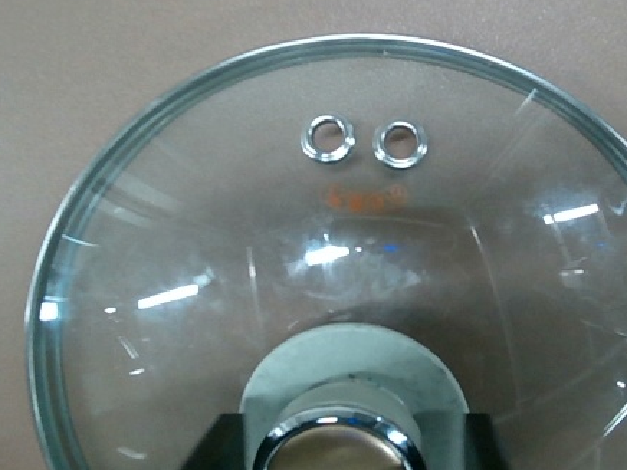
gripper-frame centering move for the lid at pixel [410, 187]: 1.7cm right; 7.4cm up.
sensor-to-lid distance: 18.2cm.
